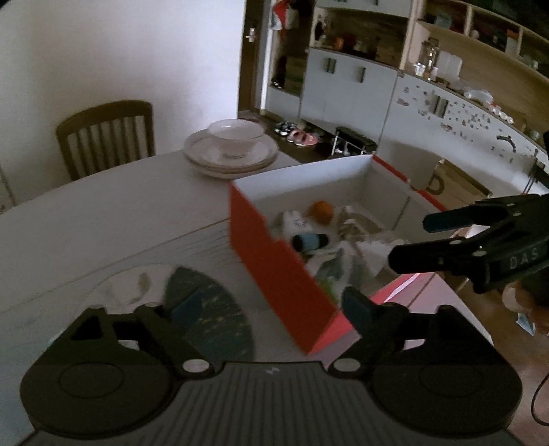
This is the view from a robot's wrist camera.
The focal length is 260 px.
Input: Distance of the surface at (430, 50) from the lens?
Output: 54.3 in
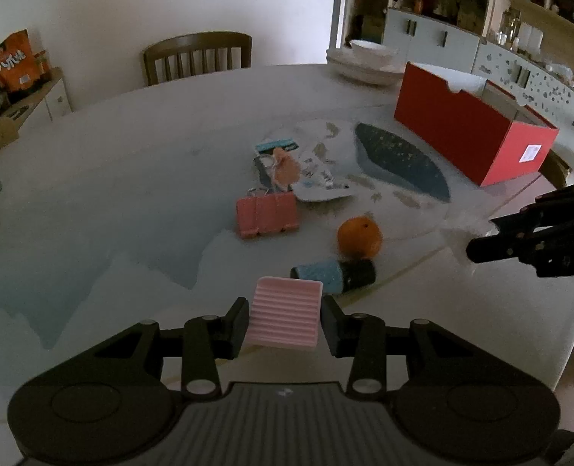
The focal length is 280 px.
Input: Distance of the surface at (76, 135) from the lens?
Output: 14.8 in
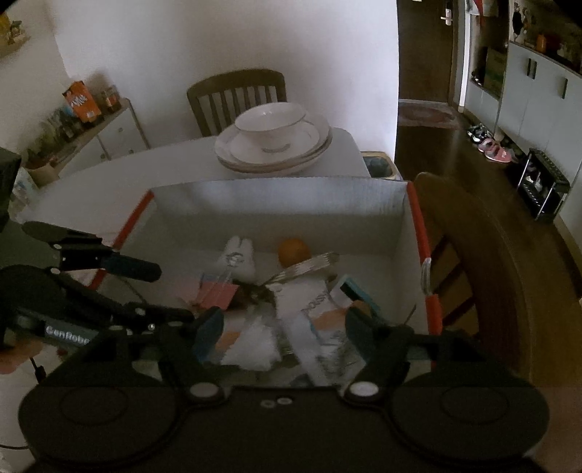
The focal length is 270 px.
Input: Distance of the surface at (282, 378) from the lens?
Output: 7.5 in
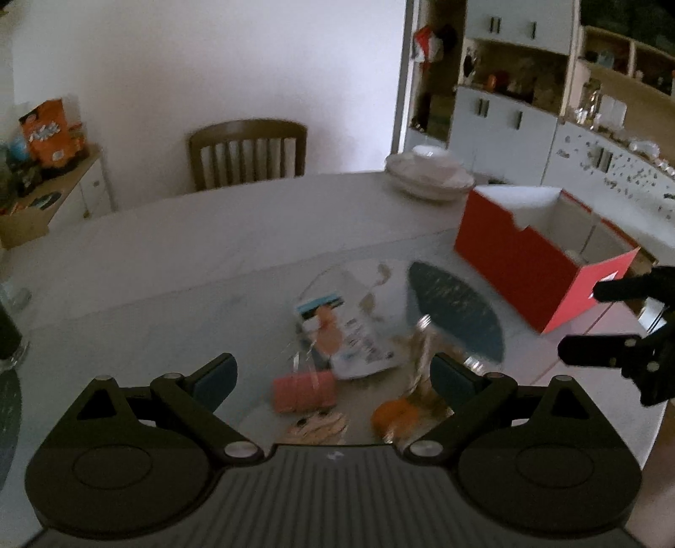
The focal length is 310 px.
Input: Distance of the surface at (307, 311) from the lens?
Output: 12.8 in
